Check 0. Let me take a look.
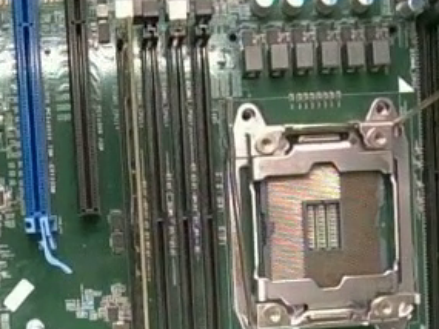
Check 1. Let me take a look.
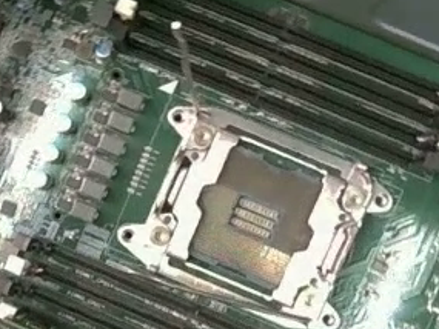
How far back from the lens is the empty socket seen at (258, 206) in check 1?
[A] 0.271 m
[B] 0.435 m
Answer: A
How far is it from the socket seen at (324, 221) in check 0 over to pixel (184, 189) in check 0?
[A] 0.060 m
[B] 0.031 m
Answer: A
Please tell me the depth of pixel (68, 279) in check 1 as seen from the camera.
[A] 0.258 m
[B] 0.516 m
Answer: A
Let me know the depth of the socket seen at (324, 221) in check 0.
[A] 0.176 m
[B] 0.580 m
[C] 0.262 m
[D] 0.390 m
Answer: C
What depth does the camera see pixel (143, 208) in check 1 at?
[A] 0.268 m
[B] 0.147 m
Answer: A
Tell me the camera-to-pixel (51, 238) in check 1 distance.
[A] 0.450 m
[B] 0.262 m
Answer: B
